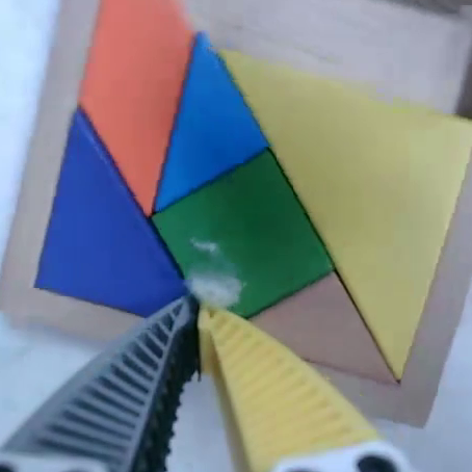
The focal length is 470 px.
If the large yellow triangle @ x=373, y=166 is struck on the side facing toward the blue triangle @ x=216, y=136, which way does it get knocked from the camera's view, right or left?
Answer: right
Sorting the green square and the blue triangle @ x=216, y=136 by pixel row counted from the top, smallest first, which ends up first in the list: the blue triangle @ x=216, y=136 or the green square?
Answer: the blue triangle
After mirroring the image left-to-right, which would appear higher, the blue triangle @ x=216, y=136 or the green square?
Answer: the blue triangle
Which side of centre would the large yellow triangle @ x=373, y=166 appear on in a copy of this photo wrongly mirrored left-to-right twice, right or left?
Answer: right
